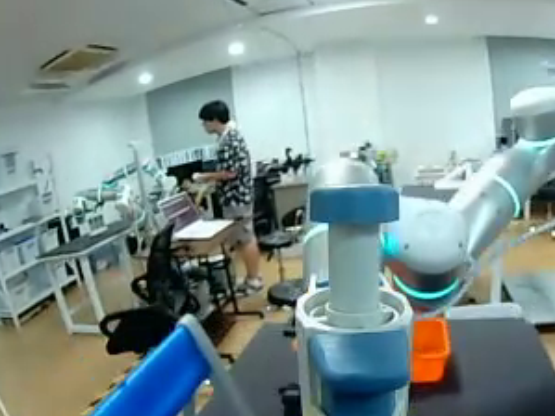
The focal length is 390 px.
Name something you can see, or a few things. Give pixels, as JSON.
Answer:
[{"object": "pipette", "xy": [351, 338]}]

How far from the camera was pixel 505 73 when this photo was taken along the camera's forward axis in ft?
14.96

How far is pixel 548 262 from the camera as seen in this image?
289.9 cm

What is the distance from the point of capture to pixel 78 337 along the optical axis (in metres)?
3.06

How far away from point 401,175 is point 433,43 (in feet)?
6.34

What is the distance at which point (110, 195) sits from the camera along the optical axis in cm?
277.1

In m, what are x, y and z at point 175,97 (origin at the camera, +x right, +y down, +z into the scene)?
(-1.735, -1.872, 6.289)

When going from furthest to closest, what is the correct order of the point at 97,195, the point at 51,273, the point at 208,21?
the point at 208,21 > the point at 51,273 > the point at 97,195

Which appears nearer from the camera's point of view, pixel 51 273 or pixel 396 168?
pixel 51 273

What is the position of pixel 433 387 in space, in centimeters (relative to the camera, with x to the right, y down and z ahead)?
(28.1, 32.5, 62.6)

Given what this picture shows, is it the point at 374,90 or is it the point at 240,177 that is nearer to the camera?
the point at 240,177

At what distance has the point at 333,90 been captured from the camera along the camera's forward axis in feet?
17.10

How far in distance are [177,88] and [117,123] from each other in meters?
1.11

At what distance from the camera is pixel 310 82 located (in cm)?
560.9

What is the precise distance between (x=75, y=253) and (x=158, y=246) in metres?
1.55

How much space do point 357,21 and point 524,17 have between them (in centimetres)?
192.8

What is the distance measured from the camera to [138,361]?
2497 millimetres

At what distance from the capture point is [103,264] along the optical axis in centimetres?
522.4
